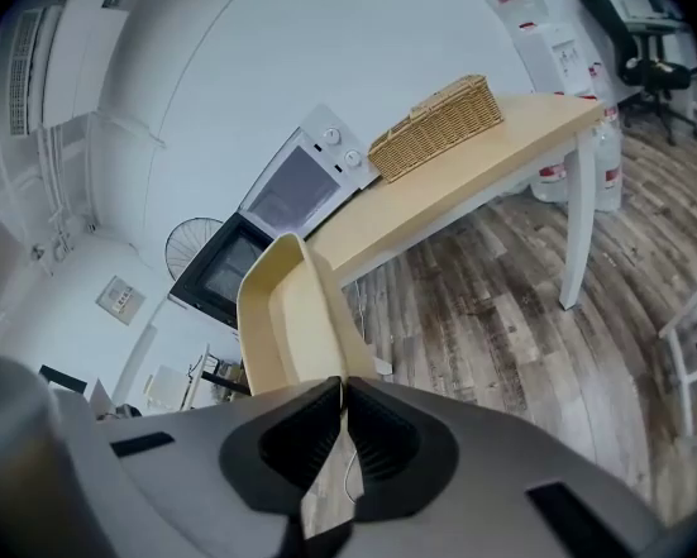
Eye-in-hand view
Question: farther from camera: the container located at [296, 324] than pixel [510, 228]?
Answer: no

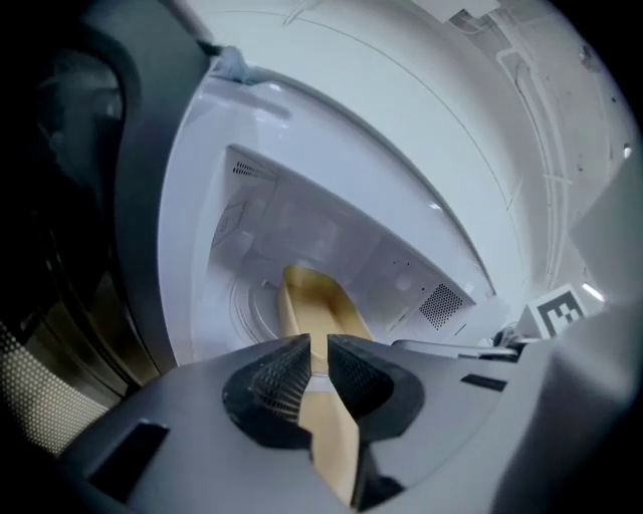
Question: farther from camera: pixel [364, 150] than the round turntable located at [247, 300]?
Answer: no

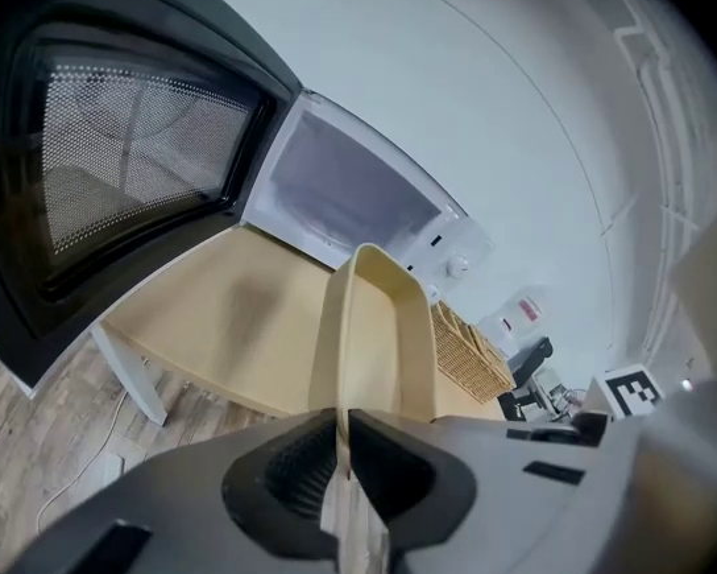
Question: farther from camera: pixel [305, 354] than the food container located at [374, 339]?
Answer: yes

